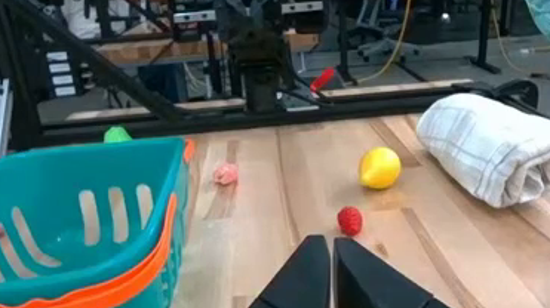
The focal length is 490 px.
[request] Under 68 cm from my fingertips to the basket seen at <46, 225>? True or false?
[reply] true
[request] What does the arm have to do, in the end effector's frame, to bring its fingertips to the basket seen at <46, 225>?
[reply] 23.7 cm left, 13.9 cm down and 29.4 cm forward
